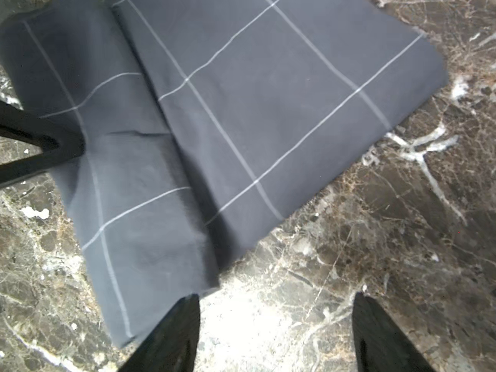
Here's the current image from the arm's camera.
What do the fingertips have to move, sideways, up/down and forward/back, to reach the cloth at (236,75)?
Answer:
Left: 0.03m, up: 0.05m, forward: 0.13m
